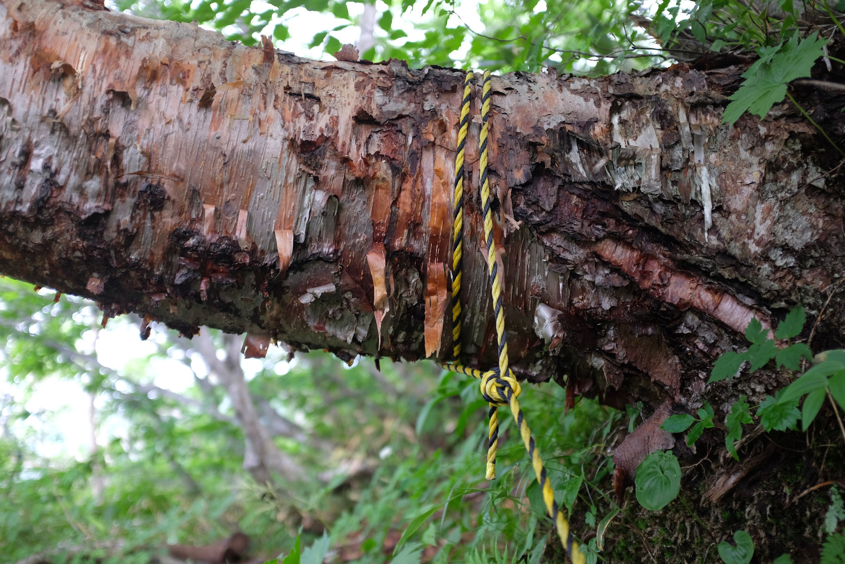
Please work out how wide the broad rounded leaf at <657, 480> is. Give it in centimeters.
4.9 centimeters
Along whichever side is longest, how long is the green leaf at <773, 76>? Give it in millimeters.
124 millimeters
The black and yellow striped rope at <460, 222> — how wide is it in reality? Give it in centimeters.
0.8 centimeters
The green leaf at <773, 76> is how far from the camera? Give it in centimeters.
56.4 centimeters
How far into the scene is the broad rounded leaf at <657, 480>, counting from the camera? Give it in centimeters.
59.8 centimeters
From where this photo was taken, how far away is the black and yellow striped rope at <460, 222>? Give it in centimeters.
61.9 centimeters
